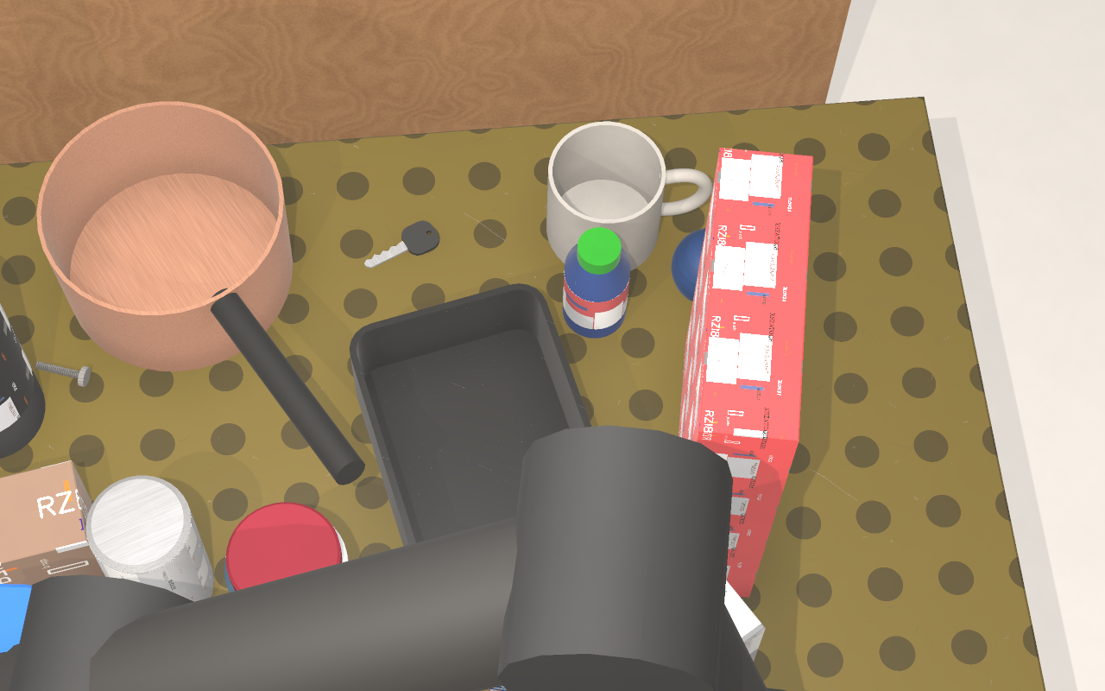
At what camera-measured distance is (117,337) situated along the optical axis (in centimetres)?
145.4

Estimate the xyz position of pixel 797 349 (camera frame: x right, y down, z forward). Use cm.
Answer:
(14.1, 0.2, 120.6)

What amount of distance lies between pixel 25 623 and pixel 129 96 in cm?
92.2

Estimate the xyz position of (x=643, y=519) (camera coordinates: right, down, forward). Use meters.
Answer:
(0.038, 0.073, 0.879)

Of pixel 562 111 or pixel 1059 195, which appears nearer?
pixel 562 111

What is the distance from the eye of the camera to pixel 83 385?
1.480m

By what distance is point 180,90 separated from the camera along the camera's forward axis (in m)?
1.915

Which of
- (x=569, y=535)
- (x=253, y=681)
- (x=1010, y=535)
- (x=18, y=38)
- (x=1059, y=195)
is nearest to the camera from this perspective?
(x=569, y=535)

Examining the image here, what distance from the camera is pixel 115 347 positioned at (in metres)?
1.477

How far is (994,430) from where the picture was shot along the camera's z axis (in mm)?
2168

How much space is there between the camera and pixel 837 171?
157.6 cm

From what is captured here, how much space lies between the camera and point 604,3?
6.087 feet

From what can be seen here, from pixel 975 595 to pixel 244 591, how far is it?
605 millimetres

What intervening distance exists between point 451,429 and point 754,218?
330 millimetres

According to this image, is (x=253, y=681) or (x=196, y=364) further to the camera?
(x=196, y=364)

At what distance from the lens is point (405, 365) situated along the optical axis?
1.496 m
